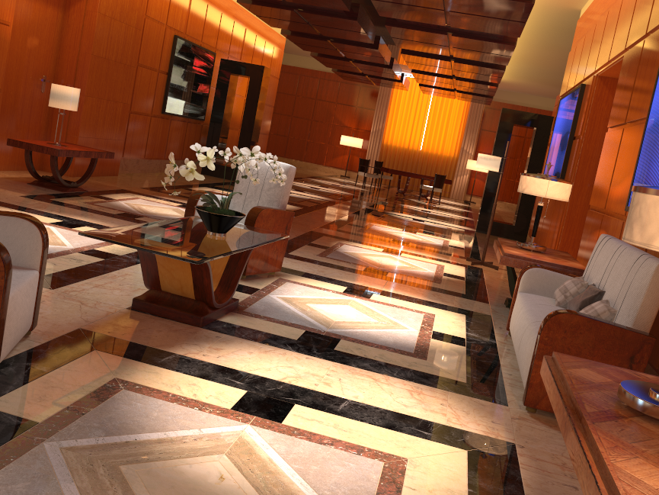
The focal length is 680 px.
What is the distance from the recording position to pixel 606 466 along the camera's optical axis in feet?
5.34

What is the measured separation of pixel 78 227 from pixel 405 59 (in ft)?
32.9

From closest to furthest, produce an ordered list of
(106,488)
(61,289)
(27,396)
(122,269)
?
(106,488), (27,396), (61,289), (122,269)

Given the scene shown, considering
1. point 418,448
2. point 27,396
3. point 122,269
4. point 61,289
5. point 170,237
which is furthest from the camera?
point 122,269

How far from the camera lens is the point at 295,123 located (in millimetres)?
25700

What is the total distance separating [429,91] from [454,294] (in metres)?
15.1

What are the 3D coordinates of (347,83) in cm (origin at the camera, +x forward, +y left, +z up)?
(2515, -66, 617)

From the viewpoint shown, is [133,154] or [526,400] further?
[133,154]

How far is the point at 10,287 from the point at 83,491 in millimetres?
984

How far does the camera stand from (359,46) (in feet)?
46.1

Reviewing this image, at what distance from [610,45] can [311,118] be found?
18.6 m

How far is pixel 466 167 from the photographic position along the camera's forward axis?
2383cm

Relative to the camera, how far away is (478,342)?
4951 millimetres

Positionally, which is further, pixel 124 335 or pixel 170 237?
pixel 170 237

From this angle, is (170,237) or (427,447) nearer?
(427,447)

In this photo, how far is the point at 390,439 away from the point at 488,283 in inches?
192

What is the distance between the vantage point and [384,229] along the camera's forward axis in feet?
35.4

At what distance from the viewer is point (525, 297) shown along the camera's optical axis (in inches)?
196

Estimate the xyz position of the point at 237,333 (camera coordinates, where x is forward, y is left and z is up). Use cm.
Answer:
(406, 55, -51)

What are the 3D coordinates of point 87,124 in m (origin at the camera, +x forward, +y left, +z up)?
(9.82, 3.55, 1.80)

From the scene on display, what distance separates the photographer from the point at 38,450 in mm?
2358

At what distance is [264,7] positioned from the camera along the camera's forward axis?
37.8 ft

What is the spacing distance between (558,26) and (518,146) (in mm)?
11768
